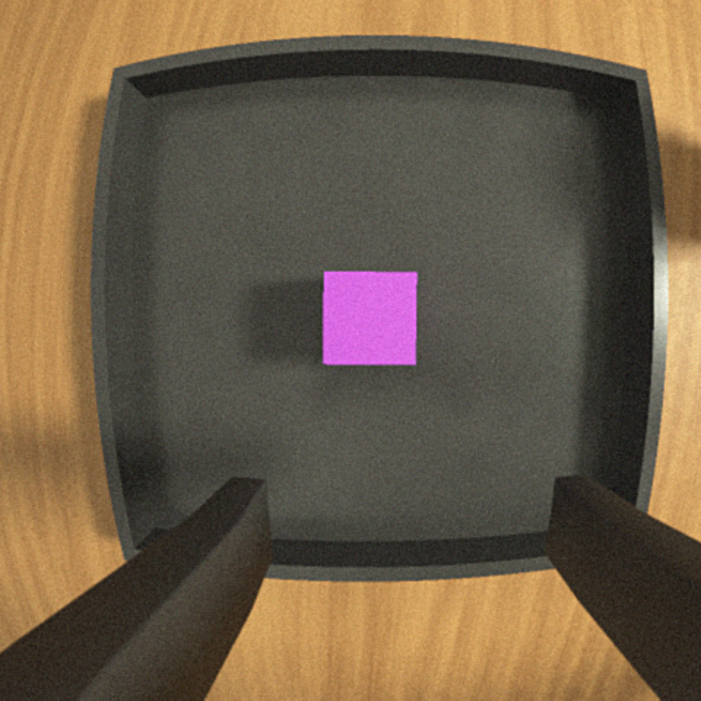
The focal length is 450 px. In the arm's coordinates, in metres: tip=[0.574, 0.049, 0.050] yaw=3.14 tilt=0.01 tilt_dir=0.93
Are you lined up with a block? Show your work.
Block: at (370, 317)
Spot straight below the gripper: (398, 433)
Gap right in the image ≈ -0.012 m
Gap up in the image ≈ 0.049 m
Image right, in the arm's axes = (cos(yaw), sin(yaw)) = (cos(3.14), sin(3.14)) = (-1.000, 0.002)
Image up, in the arm's axes = (-sin(yaw), cos(yaw)) = (-0.002, -1.000)
Move = gap right × image right + gap up × image up = -0.012 × (-1.000, 0.002) + 0.049 × (-0.002, -1.000) = (0.012, -0.049) m
New position = tip + move = (0.574, 0.049) + (0.012, -0.049) = (0.586, 0.000) m
Length of the move = √(0.012² + (-0.049)²) = 0.050 m
Lined up (within 0.02 m)? 0.050 ≥ 0.02, so no
